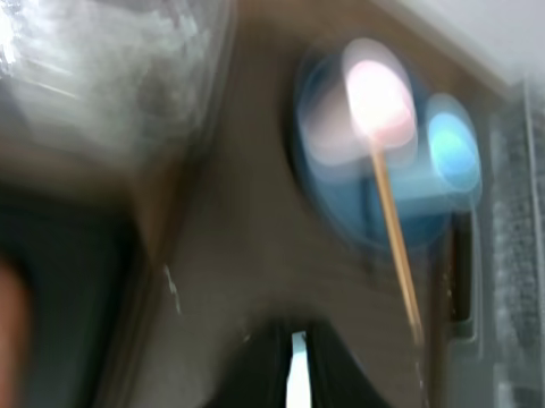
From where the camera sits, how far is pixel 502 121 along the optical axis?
16.92 inches

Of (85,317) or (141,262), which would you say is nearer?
(85,317)

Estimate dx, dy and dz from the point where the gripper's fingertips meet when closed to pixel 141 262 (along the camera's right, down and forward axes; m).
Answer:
(-0.096, 0.007, 0.169)

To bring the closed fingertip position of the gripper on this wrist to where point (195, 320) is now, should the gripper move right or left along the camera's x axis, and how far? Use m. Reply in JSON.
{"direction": "left", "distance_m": 0.061}

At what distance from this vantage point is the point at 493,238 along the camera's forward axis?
15.41 inches

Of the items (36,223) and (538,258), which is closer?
(36,223)

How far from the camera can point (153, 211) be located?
277 mm

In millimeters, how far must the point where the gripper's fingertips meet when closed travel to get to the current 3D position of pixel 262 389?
28

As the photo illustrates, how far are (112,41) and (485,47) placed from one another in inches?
22.09

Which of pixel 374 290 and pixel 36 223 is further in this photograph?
pixel 374 290

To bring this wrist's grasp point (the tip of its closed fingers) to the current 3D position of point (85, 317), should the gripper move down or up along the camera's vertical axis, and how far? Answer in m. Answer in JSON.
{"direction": "down", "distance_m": 0.039}

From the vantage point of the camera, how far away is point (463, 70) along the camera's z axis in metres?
0.55

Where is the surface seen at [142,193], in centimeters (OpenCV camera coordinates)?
(-9.5, -0.8, 27.6)

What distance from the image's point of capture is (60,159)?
0.26 metres

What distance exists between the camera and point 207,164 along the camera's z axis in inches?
12.05

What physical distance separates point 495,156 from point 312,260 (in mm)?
269

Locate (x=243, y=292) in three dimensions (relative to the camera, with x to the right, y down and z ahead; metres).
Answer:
(-0.022, 0.071, 0.295)

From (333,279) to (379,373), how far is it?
0.329 ft

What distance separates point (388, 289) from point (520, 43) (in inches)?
17.96

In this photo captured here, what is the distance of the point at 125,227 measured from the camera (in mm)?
265

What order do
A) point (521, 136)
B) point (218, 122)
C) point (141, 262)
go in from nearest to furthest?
point (141, 262) → point (218, 122) → point (521, 136)

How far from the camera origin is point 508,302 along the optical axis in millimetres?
357

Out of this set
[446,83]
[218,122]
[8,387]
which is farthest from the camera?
[446,83]

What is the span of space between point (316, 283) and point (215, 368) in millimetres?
111

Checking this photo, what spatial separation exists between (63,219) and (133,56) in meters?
0.11

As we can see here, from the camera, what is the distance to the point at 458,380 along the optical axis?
370 mm

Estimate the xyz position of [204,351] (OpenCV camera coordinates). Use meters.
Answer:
(-0.049, 0.107, 0.270)
